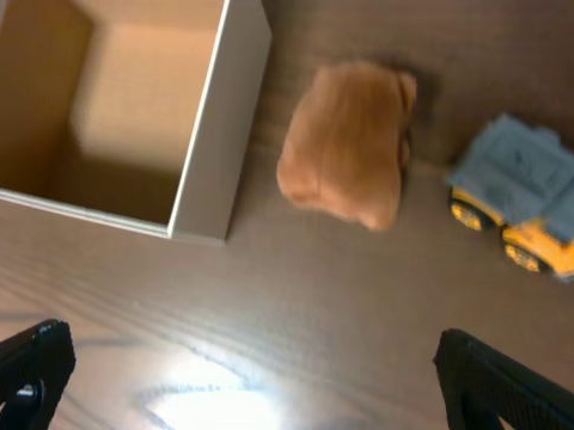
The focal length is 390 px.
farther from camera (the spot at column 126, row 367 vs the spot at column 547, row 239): the spot at column 126, row 367
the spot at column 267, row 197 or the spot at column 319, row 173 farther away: the spot at column 267, row 197
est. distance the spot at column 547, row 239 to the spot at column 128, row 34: 37.6 cm
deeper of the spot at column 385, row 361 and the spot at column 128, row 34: the spot at column 128, row 34
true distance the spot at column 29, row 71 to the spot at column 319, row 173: 25.2 cm
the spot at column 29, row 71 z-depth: 29.4 cm
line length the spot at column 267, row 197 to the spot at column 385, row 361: 15.3 cm
